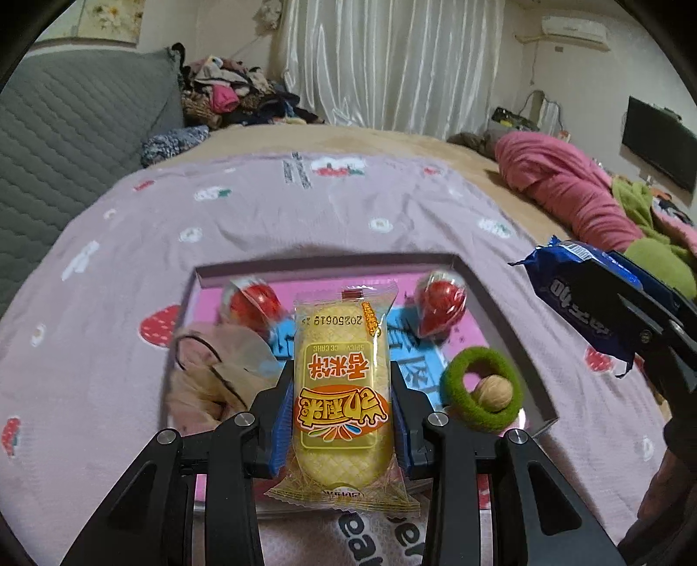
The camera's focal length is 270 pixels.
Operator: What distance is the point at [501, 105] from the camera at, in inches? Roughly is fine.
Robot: Approximately 82 inches.
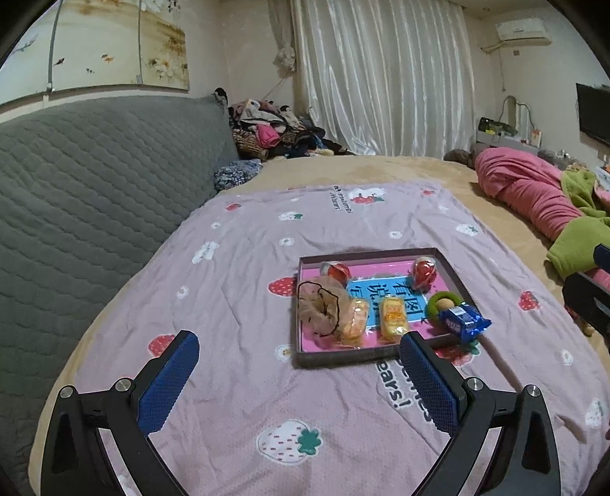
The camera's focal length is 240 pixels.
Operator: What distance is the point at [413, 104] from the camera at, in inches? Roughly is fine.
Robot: Approximately 87 inches.
